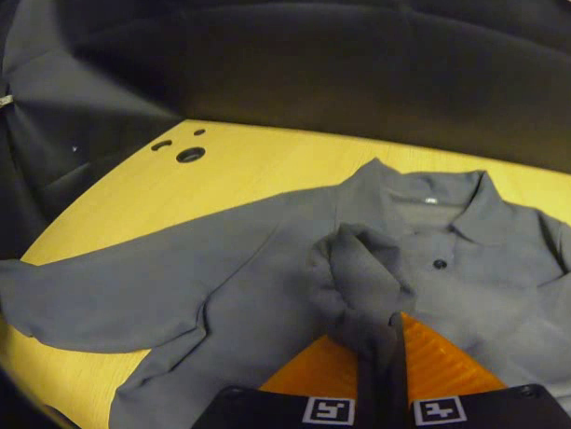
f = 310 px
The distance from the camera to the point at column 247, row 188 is 16.4 inches.
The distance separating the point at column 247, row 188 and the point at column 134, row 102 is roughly 15.1 inches.
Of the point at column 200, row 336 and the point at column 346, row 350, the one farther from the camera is the point at column 200, row 336.
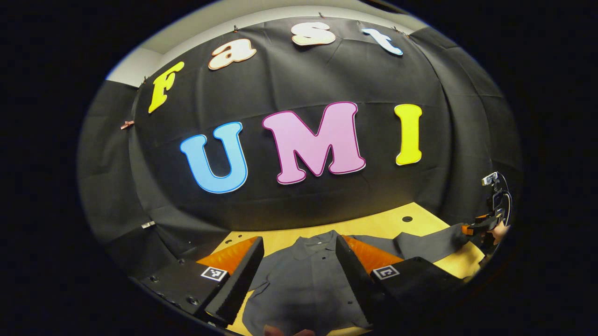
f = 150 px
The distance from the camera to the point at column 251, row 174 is 23.1 inches.
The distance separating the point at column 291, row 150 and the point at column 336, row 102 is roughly 10.4 inches.
